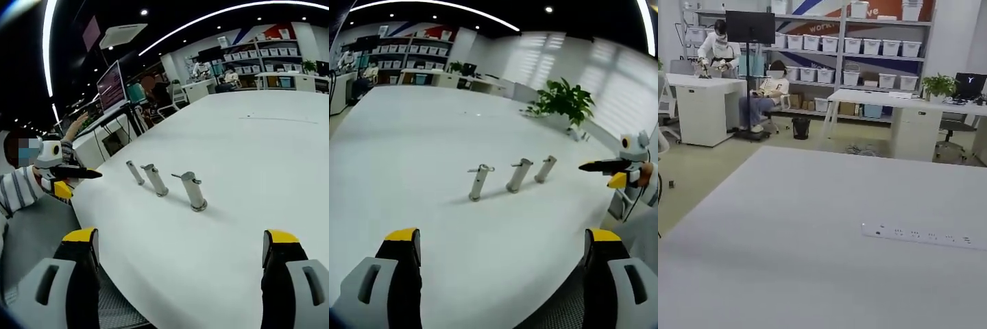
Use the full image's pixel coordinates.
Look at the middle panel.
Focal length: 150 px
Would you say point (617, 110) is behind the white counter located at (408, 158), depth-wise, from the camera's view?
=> Yep.
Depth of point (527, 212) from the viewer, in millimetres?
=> Somewhere near 234 mm.
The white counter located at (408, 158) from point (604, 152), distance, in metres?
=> I'd say 1.413 m.
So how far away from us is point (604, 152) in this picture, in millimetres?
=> 1030 mm.
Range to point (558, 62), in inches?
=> About 90.3 in.
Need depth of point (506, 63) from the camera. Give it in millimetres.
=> Depth: 3489 mm.
